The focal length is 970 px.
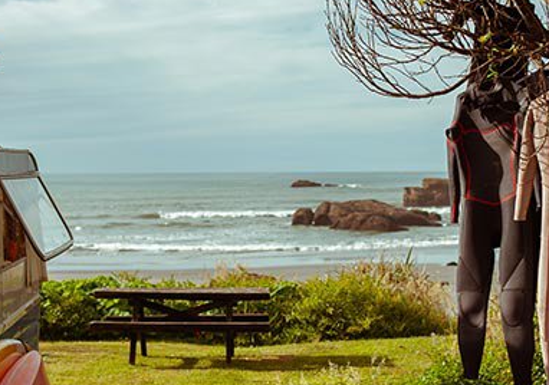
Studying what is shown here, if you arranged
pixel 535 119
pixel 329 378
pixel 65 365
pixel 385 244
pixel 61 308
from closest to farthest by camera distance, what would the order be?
pixel 535 119
pixel 329 378
pixel 65 365
pixel 61 308
pixel 385 244

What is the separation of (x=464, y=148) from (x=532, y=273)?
1109 mm

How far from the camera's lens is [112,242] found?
45473mm

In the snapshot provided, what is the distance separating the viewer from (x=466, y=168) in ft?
25.3

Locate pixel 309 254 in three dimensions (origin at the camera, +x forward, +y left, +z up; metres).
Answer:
(38.53, -1.41, -2.51)

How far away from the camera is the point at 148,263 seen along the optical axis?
36008 millimetres

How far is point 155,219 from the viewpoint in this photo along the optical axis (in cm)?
5936

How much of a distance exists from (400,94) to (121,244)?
1480 inches

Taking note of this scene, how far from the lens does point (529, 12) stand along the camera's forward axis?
7.52 m

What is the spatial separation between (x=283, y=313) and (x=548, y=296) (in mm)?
8046

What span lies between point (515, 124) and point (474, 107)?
39 centimetres

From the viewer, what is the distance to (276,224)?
55.2 meters

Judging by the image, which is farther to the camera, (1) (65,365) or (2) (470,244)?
(1) (65,365)

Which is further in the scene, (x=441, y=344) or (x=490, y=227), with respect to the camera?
(x=441, y=344)

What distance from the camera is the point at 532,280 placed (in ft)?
24.3

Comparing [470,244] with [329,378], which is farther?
[329,378]

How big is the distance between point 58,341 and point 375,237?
33565 millimetres

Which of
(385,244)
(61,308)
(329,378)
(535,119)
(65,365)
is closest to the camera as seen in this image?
(535,119)

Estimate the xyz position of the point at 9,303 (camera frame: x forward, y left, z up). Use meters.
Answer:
(7.43, 2.06, -0.86)

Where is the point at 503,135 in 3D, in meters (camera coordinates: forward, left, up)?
(7.54, -1.78, 0.44)

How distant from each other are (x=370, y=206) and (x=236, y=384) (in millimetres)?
44669

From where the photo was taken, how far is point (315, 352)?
13.0m

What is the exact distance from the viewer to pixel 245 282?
16.2 metres
